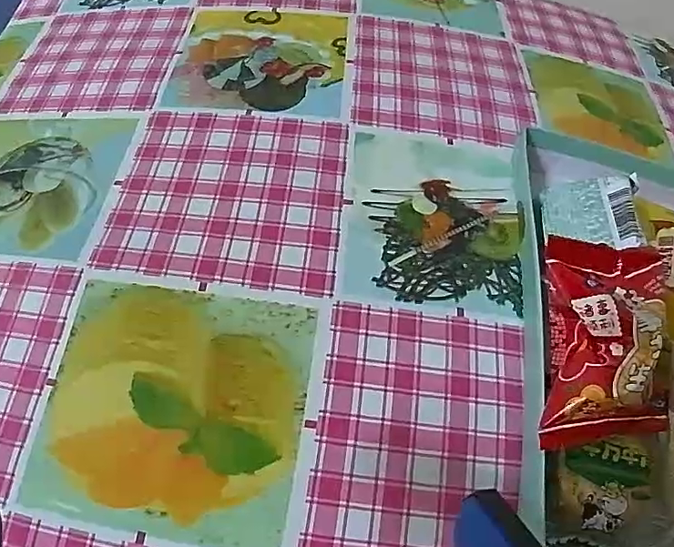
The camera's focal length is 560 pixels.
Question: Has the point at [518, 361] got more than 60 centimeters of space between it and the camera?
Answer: No

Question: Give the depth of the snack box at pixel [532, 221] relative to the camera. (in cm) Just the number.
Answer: 26.3

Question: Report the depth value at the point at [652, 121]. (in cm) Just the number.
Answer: 37.0

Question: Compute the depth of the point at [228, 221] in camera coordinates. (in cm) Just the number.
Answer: 28.7

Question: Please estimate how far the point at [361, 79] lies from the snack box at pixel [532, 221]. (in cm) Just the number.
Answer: 15.9

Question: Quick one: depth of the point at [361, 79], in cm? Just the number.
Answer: 35.7

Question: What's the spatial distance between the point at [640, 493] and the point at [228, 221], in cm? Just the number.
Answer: 23.7

